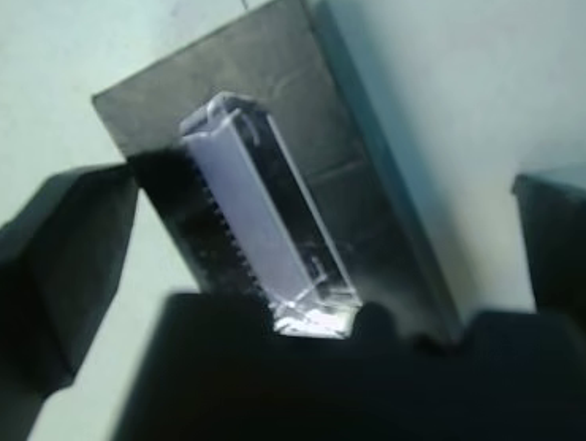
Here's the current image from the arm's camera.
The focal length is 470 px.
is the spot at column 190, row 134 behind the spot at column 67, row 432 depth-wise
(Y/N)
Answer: N
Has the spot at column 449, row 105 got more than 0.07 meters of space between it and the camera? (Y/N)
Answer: Y
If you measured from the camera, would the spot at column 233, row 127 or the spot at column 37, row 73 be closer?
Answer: the spot at column 233, row 127
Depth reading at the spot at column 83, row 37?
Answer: approximately 0.123 meters
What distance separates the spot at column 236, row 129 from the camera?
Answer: approximately 0.103 meters
